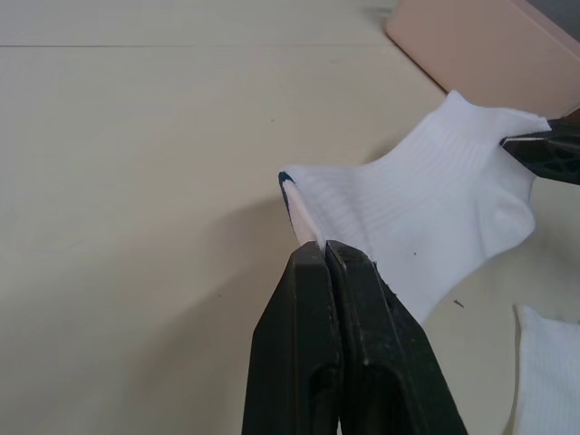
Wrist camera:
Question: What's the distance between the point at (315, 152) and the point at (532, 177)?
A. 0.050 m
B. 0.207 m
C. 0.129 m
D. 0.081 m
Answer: C.

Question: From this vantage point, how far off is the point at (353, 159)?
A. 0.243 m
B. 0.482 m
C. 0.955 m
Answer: A.

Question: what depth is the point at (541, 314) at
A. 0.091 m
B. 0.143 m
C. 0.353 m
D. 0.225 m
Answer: D.

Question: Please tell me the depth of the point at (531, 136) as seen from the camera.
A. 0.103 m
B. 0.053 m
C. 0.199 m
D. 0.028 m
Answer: C.

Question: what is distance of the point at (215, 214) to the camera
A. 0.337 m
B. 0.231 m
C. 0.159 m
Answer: C.

